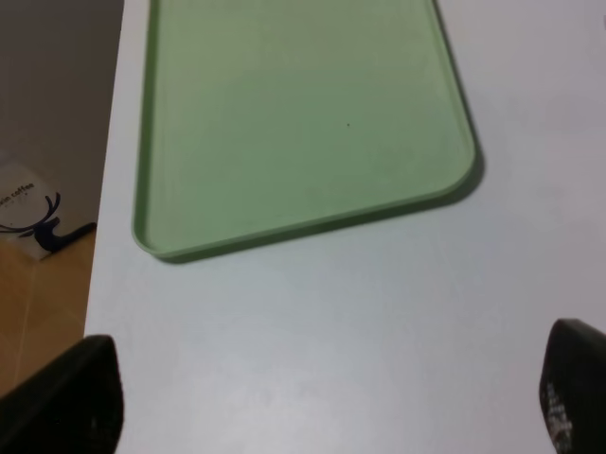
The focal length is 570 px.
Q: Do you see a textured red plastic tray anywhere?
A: no
Q: Current distance from fingertips to the tray at [303, 113]? Report lengths in inches. Tell me briefly. Answer "absent" if you can't see it.
A: About 9.7 inches from the tray at [303, 113].
